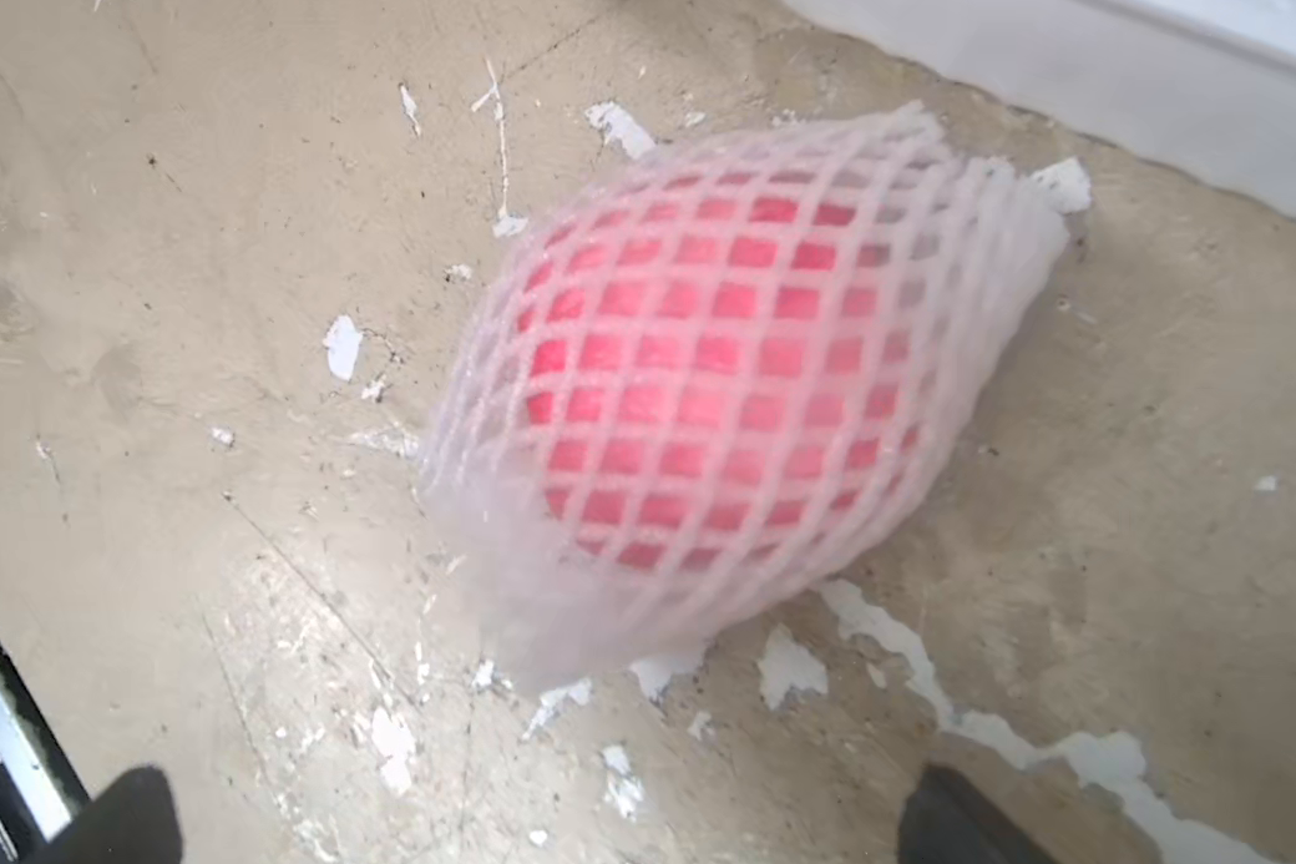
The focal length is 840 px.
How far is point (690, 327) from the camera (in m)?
0.14
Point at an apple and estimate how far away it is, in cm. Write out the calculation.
Pixel: (713, 382)
Opposite edges: (625, 171), (856, 557)
Apparent size = sqrt((856 - 625)^2 + (557 - 171)^2) = 450 px
Actual size: about 7.7 cm
Depth = focal length * actual size / apparent size = 840 * 7.7 / 450 = 14.4 cm
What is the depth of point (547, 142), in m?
0.24
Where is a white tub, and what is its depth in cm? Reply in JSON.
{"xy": [1153, 110], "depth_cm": 17.8}
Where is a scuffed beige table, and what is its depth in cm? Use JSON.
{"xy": [121, 110], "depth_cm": 28.5}
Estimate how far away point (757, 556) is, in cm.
14.3
